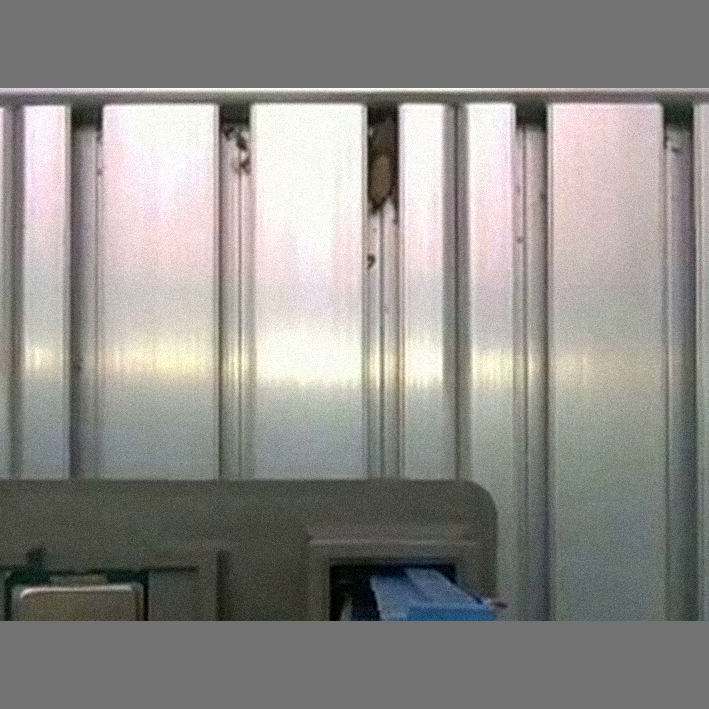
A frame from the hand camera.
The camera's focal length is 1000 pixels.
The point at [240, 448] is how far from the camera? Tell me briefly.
I'd estimate 26.8 cm.
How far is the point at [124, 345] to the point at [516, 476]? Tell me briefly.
They're about 11.1 cm apart.
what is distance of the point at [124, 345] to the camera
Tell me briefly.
Depth: 27.1 cm.
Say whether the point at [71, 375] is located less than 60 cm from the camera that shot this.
yes
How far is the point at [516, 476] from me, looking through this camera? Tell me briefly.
Depth: 26.6 cm.
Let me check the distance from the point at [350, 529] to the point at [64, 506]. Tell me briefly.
Roughly 7.4 cm in a straight line.
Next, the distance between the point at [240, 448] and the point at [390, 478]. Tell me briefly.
4.1 cm or so.
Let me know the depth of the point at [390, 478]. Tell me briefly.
I'd estimate 26.6 cm.
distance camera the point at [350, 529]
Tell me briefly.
25.2 cm from the camera.
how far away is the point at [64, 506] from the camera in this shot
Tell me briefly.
It's about 25.6 cm away.
